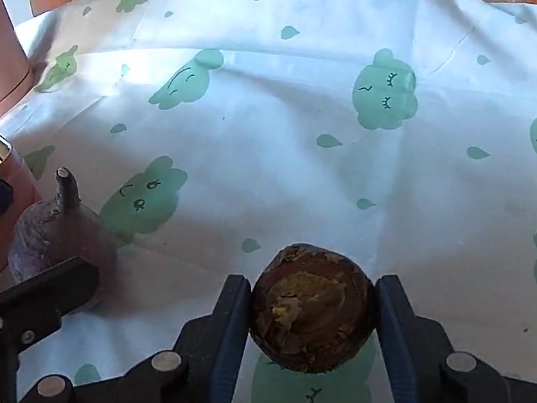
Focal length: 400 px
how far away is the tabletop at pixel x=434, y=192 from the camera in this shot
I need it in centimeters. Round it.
19 cm

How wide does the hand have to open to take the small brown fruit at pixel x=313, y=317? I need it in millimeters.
36 mm

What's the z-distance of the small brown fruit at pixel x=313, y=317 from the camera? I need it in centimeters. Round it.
10 cm

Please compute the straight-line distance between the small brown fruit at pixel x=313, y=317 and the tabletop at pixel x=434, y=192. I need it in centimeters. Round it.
11 cm

